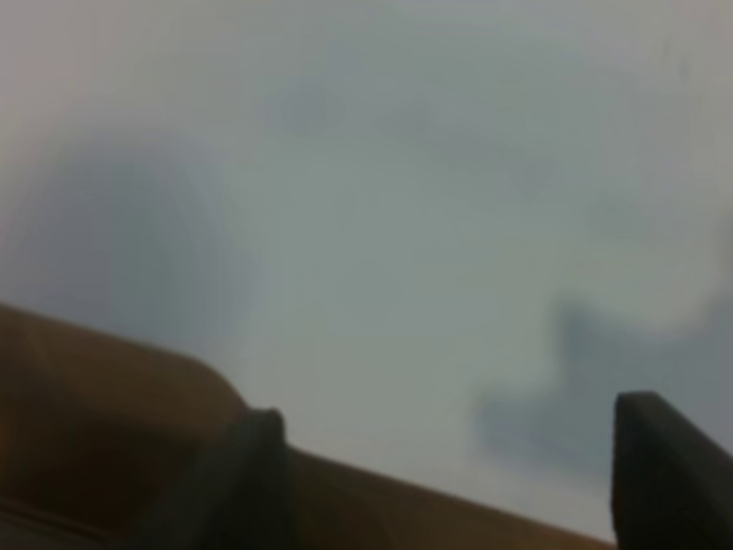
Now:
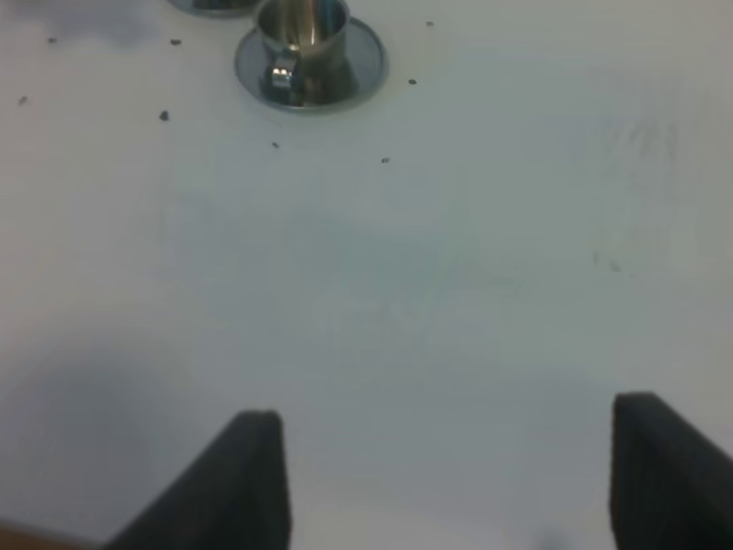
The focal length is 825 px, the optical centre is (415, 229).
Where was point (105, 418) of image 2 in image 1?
[138, 220]
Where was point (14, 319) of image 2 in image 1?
[33, 106]
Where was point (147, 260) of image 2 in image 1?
[166, 39]
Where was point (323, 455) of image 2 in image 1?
[358, 269]
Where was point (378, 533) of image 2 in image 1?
[411, 349]
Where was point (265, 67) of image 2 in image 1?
out of view
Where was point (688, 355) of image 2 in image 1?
out of view
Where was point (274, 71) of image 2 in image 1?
out of view
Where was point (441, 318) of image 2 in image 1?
[487, 121]
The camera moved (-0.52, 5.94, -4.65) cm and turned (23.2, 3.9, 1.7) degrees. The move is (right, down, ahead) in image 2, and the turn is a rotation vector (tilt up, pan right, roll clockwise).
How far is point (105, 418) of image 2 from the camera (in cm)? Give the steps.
In image 1: (138, 220)
Lens distortion: small
With the camera's turn undone = (138, 220) rotated by (-23.2, -3.9, -1.7) degrees = (51, 587)
Shift in y = 587 − 418 = 169 px
Pixels from centre = 587 − 229 = 358 px
Depth = (focal length × move down − pixels from centre × move ahead) / shift = (825 × 5.94 − 358 × (-4.65)) / 169 = (4900.5 − (-1664.7)) / 169 = 6565.2 / 169 = 38.8 cm
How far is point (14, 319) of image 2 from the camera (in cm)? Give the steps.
In image 1: (33, 106)
Lens distortion: small
With the camera's turn undone = (33, 106) rotated by (-23.2, -3.9, -1.7) degrees = (-48, 461)
Shift in y = 461 − 319 = 142 px
Pixels from centre = 461 − 229 = 232 px
Depth = (focal length × move down − pixels from centre × move ahead) / shift = (825 × 5.94 − 232 × (-4.65)) / 142 = (4900.5 − (-1078.8)) / 142 = 5979.3 / 142 = 42.1 cm
